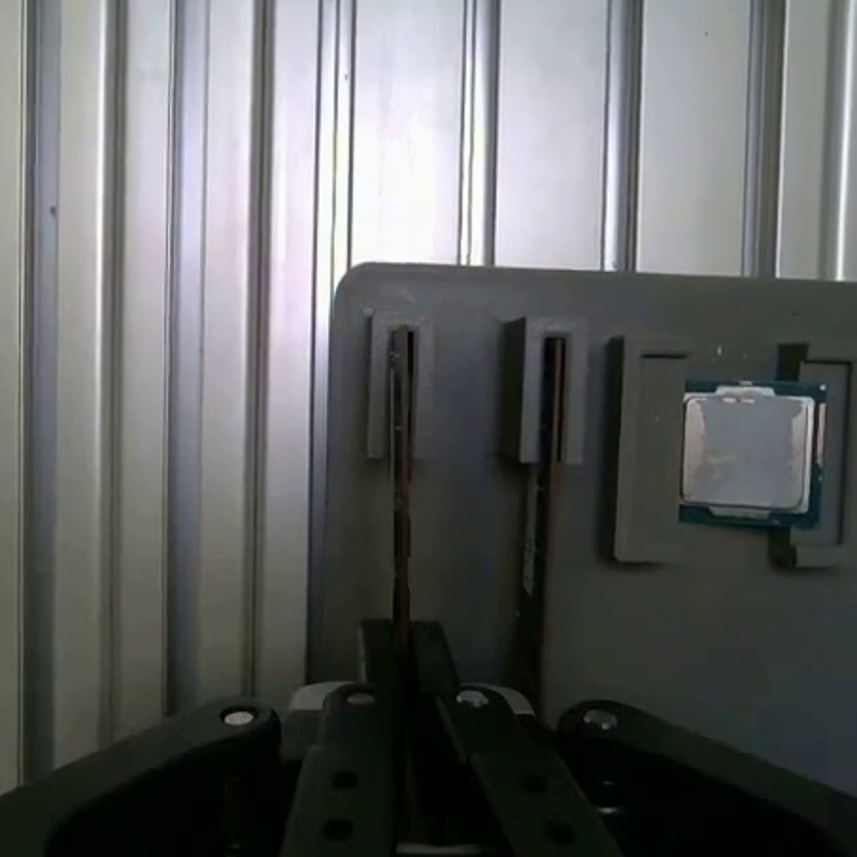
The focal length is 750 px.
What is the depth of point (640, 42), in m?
0.201
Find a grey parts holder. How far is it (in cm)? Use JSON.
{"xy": [784, 642], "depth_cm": 20.0}
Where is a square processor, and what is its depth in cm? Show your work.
Location: (754, 433)
Edges: (750, 525), (755, 381)
Size in pixels = √((755 − 750)² + (525 − 381)²) = 144 px
Real size ≈ 3.7 cm
Depth = focal length × real size ÷ size in pixels = 750 × 3.7 ÷ 144 = 19.3 cm
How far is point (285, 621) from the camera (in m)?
0.205
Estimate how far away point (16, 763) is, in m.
0.206
